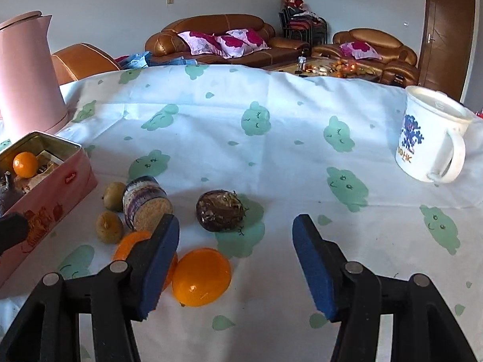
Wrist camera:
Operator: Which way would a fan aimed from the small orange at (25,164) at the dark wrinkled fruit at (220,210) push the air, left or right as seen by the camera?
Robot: right
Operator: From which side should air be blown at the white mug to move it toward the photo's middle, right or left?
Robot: right
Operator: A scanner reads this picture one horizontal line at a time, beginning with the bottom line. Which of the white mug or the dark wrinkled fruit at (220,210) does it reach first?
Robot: the dark wrinkled fruit
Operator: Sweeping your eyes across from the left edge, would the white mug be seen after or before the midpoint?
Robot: after
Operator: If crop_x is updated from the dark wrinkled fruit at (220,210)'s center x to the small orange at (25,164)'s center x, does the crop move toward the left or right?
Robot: left
